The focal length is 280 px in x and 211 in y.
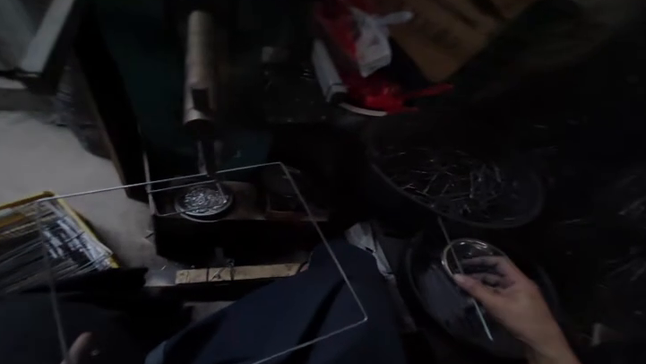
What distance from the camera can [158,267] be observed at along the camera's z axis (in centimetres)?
87.6

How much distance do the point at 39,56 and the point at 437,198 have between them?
0.78m

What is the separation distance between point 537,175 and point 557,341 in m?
0.61

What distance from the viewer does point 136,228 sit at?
0.94 metres

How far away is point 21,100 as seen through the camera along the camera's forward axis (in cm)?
101.4

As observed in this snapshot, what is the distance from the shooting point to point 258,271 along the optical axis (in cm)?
84.6

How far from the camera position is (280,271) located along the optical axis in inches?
33.83

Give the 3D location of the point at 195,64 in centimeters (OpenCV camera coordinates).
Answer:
(-15.0, -17.7, 33.4)

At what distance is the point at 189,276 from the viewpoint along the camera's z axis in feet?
2.53

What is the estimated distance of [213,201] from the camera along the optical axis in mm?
817

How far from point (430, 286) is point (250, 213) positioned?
1.870 feet

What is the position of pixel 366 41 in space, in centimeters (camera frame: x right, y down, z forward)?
(8.7, -39.7, 68.5)

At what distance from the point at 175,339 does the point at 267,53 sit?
2.290ft

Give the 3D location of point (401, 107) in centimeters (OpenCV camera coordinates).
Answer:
(23.3, -29.4, 94.8)

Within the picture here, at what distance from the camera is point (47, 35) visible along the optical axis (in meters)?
0.34

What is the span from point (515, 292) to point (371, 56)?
65.8 cm

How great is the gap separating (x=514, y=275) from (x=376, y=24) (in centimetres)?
69.3

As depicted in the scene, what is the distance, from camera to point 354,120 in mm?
892
